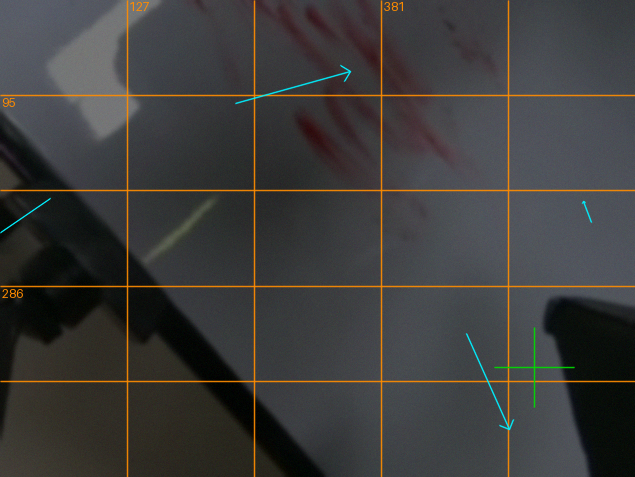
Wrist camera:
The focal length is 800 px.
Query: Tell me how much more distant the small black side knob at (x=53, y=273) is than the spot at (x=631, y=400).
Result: 1.1 in
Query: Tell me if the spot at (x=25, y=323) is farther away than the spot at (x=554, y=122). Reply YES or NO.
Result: NO
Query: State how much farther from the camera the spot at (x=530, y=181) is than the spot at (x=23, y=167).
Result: 1.6 in
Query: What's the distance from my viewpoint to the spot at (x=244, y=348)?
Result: 5.2 in
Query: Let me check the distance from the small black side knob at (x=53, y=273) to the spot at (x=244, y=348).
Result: 1.3 in
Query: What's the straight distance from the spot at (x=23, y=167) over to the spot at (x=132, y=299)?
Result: 1.1 in
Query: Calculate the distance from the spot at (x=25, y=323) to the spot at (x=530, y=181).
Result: 3.9 in
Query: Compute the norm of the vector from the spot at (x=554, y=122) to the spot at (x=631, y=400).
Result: 3.4 in
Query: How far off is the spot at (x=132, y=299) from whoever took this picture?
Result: 4.9 in
